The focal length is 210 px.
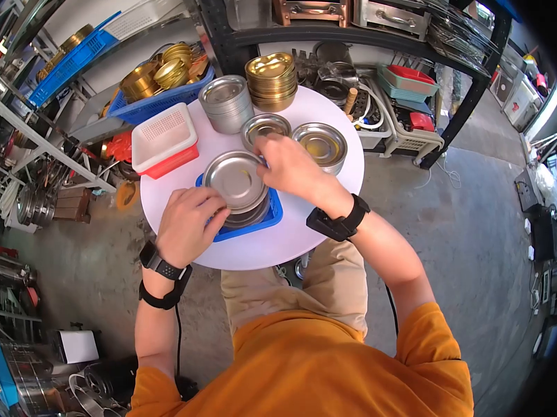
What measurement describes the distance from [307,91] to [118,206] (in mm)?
1550

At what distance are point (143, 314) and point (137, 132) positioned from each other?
0.47 m

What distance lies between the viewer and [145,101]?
654 mm

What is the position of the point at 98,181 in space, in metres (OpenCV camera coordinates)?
(-1.331, -0.205, 1.166)

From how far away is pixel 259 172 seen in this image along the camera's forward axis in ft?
1.11

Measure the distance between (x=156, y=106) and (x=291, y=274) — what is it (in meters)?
1.03

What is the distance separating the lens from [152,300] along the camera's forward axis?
0.26 metres

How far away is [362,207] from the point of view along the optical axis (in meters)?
0.28

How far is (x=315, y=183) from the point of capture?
282 mm

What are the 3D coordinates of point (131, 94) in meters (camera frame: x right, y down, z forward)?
(-0.647, -0.523, 0.690)

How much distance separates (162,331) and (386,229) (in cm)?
38.7

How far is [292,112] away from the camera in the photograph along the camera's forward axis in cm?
57.0

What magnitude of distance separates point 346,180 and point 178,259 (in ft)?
1.20

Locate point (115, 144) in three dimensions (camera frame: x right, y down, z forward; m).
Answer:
(-1.109, -0.454, 1.110)

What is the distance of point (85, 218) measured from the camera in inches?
51.38

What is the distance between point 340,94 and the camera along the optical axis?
77.3 cm

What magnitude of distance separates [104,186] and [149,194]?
1285mm

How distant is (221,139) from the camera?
0.54 m
